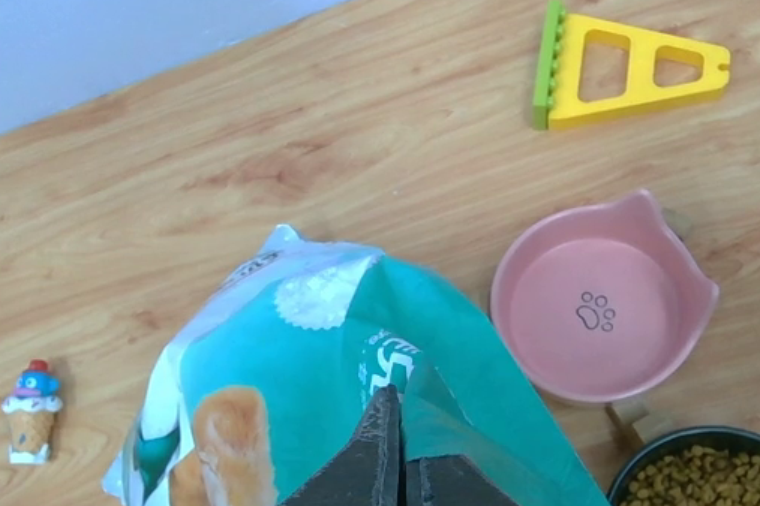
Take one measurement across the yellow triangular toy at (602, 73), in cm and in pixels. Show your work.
True size ~ 13.2 cm
Edge pixels: (539, 62), (721, 94)
Size in pixels = sqrt((721 - 539)**2 + (94 - 62)**2) = 185 px
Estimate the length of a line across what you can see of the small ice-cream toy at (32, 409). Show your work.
True size ~ 7.8 cm
Edge pixels: (32, 361), (32, 463)
Size in pixels = 463 - 361 = 102 px
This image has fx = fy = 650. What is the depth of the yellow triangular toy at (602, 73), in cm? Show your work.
Distance from the camera = focal length * true size / size in pixels = 650 * 13.2 / 185 = 46.4 cm
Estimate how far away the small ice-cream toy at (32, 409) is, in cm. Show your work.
Distance from the camera = focal length * true size / size in pixels = 650 * 7.8 / 102 = 49.7 cm
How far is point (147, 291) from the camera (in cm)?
53.0
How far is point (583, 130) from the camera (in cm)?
48.7
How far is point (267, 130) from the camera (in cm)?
54.9
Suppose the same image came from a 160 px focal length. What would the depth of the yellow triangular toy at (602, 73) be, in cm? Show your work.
Distance from the camera = focal length * true size / size in pixels = 160 * 13.2 / 185 = 11.4 cm
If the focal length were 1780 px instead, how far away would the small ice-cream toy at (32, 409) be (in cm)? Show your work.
Distance from the camera = focal length * true size / size in pixels = 1780 * 7.8 / 102 = 136.1 cm
